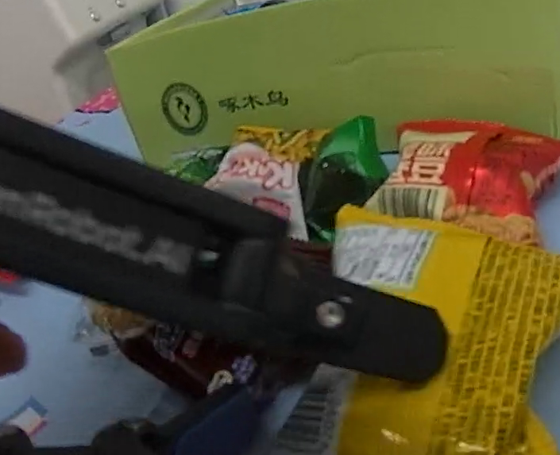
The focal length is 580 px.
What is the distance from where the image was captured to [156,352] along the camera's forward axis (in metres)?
0.197

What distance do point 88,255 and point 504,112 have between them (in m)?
0.244

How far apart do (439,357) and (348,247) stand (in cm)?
5.7

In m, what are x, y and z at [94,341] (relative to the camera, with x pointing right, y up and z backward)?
(-0.085, -0.049, -0.254)

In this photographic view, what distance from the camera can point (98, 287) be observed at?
0.079 m

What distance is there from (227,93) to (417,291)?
0.221 meters

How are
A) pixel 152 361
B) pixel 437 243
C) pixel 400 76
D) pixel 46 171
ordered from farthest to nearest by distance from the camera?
1. pixel 400 76
2. pixel 152 361
3. pixel 437 243
4. pixel 46 171

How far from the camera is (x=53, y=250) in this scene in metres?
0.076

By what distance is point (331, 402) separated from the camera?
0.459 ft

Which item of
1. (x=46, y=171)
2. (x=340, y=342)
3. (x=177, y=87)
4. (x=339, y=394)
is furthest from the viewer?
(x=177, y=87)

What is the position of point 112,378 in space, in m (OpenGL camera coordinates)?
(-0.071, -0.060, -0.232)

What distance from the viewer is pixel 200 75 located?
0.345 meters

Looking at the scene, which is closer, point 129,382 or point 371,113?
point 129,382

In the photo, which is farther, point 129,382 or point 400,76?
point 400,76

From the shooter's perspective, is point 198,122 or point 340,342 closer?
point 340,342

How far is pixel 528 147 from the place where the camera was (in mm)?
225

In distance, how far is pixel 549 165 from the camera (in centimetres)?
22.1

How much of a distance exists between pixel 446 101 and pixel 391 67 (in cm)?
3.3

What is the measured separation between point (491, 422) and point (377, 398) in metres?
0.027

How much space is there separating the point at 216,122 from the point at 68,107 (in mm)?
556

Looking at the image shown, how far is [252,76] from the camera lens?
0.328m

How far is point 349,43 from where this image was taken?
0.290m

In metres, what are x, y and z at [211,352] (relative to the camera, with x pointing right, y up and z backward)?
(-0.023, -0.039, -0.188)
